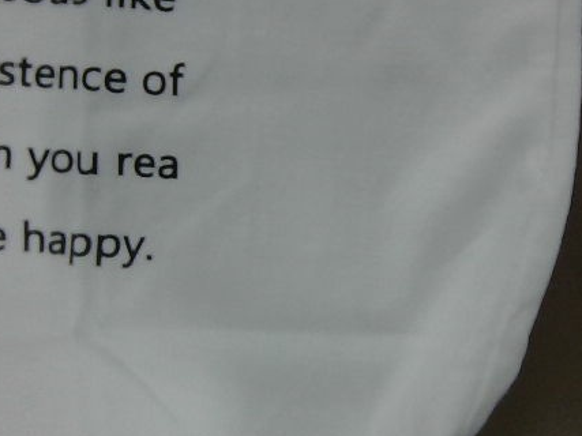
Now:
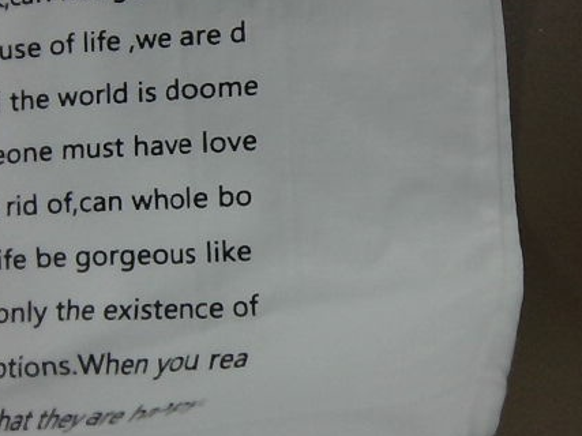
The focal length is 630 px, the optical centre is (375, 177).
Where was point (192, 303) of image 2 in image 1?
[79, 65]
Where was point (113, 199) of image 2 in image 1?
out of view
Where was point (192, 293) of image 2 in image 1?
[80, 50]
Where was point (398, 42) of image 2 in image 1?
out of view
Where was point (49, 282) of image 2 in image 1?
out of view
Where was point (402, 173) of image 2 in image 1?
out of view
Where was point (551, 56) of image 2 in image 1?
out of view
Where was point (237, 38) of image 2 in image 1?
out of view
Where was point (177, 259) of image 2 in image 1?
out of view
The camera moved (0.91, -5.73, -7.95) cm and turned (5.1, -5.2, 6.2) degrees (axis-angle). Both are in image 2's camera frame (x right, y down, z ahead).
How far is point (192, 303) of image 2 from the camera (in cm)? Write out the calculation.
In image 1: (79, 65)
Lens distortion: small
Corrected for the turn = (79, 65) rotated by (-5.1, 5.2, -6.2) degrees = (142, 153)
Parallax in y = 153 − 303 = -150 px
Pixels from centre = 153 − 177 = -24 px
Depth = (focal length × move down − pixels from centre × move ahead) / parallax = (630 × (-5.73) − (-24) × (-7.95)) / (-150) = (-3609.9 − 190.8) / (-150) = -3800.7 / (-150) = 25.3 cm
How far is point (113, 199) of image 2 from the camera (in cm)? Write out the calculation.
In image 1: out of view, so can't triangulate
Depth by eye ≈ 25.7 cm
